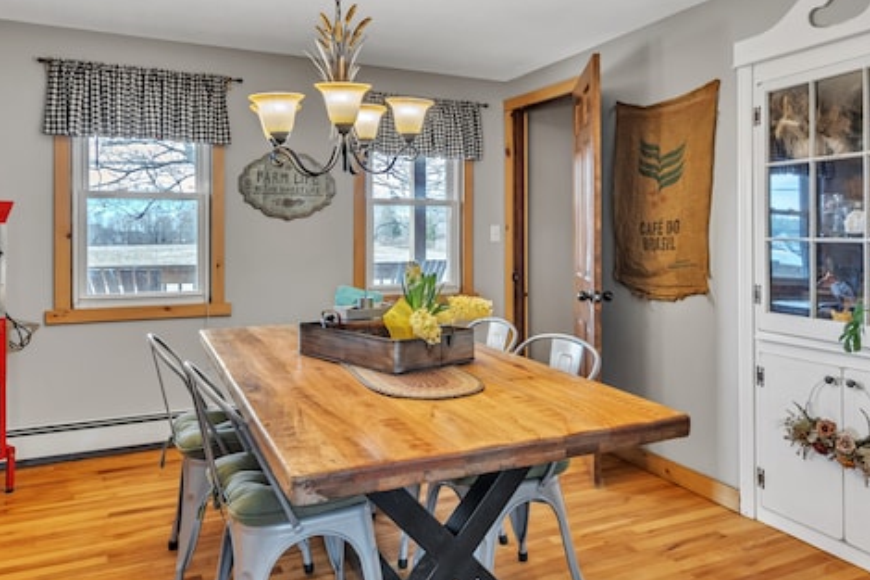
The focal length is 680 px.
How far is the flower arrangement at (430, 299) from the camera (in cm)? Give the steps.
Edges: (404, 273), (491, 316)
Actual size ~ 33.2 cm
Size in the image = sqrt((491 - 404)**2 + (316 - 273)**2) = 97 px
Depth = focal length * actual size / size in the image = 680 * 33.2 / 97 = 232.7 cm
